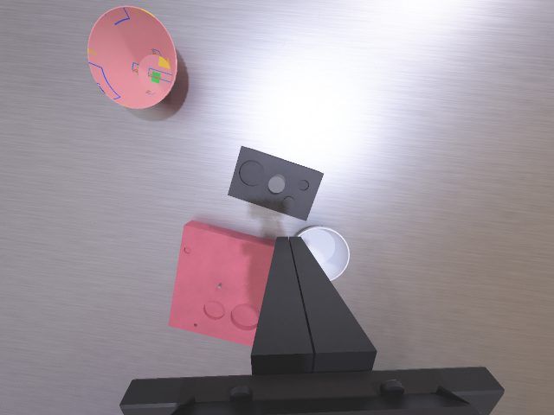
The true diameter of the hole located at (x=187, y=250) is 1.1cm.
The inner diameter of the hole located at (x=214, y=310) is 3.7cm.
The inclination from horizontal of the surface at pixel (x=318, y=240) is 0°.
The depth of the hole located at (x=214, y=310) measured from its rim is 0.6cm.
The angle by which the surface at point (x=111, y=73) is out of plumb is 33°.
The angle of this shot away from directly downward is 13°.
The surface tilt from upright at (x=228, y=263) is 90°.
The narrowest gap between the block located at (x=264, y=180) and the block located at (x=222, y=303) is 6.6cm.
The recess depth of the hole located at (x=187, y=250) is 0.4cm.
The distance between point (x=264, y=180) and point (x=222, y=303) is 22.7cm.
